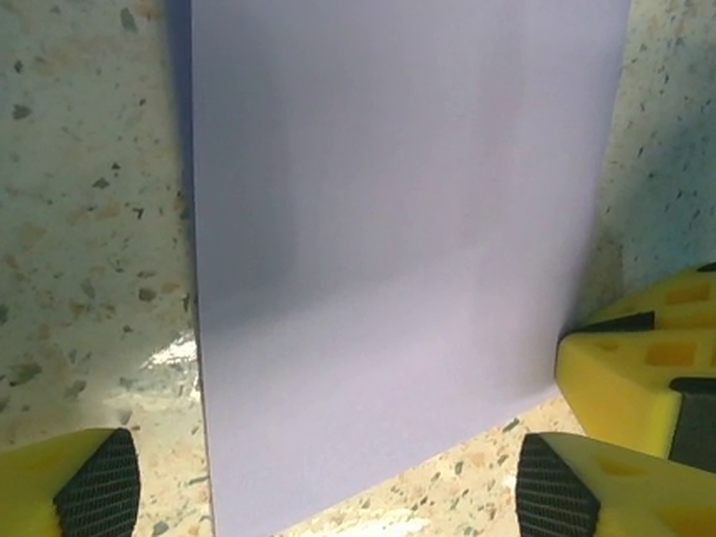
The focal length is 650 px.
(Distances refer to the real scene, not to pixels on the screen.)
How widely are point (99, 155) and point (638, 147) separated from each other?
13.0cm

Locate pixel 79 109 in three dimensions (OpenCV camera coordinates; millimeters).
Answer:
(-38, -22, 85)

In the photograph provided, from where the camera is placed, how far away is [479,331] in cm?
14.8

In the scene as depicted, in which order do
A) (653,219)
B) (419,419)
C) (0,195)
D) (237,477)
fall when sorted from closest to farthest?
1. (0,195)
2. (237,477)
3. (419,419)
4. (653,219)

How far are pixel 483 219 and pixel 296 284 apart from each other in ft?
0.150

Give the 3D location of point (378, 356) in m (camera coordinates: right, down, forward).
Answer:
(0.004, 0.017, 0.132)

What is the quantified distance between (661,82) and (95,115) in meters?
0.136

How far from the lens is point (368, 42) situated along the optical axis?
10.9cm

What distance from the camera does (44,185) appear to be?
86mm

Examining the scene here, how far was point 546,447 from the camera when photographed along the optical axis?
0.085 metres

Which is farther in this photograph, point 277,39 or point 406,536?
point 406,536

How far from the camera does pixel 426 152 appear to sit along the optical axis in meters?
0.124

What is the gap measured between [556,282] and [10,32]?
0.127m

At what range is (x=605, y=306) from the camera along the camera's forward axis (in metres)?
0.175

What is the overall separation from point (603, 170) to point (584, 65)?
1.08 inches

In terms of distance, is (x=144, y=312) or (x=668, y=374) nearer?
(x=144, y=312)

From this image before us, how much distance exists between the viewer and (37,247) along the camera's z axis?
3.46 inches

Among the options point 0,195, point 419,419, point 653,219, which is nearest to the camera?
point 0,195

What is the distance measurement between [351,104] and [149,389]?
0.058m

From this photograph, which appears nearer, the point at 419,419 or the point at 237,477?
the point at 237,477

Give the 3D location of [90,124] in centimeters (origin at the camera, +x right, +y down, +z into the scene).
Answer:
(-3.7, -2.0, 8.7)

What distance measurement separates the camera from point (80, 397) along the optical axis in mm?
98

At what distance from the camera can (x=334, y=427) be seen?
13.1 centimetres
